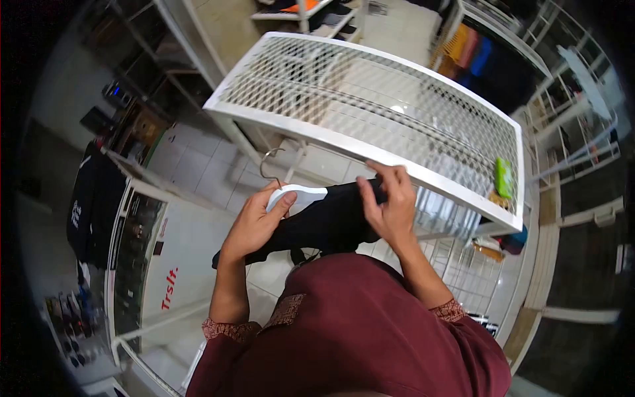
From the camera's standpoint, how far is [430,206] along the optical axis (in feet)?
2.05

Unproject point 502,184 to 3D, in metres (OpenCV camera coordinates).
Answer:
(0.428, -0.030, 0.366)

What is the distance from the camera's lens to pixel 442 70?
4.202 feet

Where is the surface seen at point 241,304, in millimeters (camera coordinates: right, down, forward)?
(-168, 205, 325)

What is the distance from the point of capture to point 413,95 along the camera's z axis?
1.21 meters

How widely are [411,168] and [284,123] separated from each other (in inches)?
12.03

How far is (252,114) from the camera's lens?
1.502ft

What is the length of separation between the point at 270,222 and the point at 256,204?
36 millimetres

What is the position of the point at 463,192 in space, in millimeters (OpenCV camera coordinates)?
(315, -12, 403)

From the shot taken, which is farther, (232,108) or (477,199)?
(232,108)

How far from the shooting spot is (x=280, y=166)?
1488mm

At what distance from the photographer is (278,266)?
1.38 meters

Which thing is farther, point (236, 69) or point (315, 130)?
point (236, 69)

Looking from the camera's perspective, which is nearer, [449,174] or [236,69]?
[449,174]

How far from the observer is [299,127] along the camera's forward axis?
1.466 feet

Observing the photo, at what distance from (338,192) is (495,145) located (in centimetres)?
49.0

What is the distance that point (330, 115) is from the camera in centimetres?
45.9

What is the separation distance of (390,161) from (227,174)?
1.54 meters

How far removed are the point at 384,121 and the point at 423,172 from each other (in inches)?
6.19

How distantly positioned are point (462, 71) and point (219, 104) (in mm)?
1669

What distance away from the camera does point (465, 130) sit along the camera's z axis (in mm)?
447
